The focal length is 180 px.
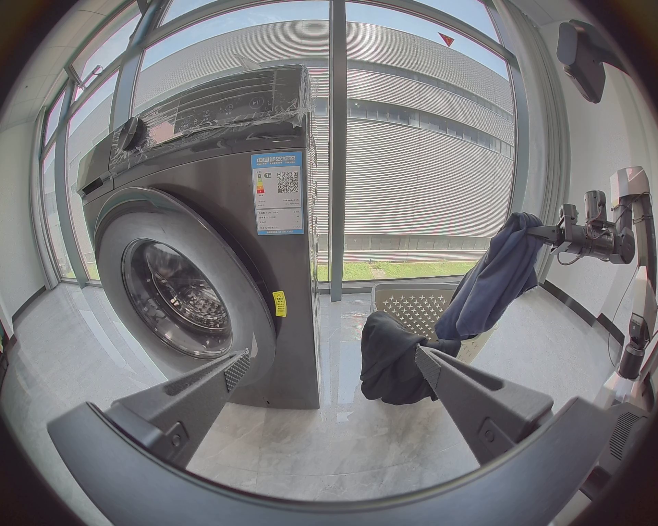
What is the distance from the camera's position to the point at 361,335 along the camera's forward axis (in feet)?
2.740

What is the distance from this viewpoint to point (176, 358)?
0.345m

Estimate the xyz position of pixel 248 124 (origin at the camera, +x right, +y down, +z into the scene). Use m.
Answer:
(-0.097, -0.170, 0.173)

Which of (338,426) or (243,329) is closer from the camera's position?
(243,329)

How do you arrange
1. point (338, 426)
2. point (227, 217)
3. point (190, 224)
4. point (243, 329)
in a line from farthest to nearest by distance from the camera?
point (338, 426), point (243, 329), point (227, 217), point (190, 224)

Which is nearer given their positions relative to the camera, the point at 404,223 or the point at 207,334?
the point at 207,334

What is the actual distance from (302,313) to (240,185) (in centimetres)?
22.8

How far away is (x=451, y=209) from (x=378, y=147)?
65.5 centimetres

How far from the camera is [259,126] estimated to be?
0.179m

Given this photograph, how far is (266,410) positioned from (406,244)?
1.181 metres

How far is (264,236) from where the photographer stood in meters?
0.246

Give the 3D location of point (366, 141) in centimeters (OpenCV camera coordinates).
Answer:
(21.1, -66.7, 85.4)

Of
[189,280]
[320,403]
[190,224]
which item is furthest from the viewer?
[320,403]

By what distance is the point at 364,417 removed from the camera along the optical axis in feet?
1.560

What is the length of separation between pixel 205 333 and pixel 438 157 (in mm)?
1414

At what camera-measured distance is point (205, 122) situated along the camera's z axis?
16.6 centimetres

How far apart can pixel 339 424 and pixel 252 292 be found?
1.826ft

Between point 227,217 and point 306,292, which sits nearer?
point 227,217

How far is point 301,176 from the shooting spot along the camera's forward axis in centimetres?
21.5

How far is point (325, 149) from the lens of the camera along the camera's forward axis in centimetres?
79.4

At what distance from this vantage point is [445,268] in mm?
1254

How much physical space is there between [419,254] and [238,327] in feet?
4.016

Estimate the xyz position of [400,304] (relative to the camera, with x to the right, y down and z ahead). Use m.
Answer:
(0.272, 0.159, 0.632)
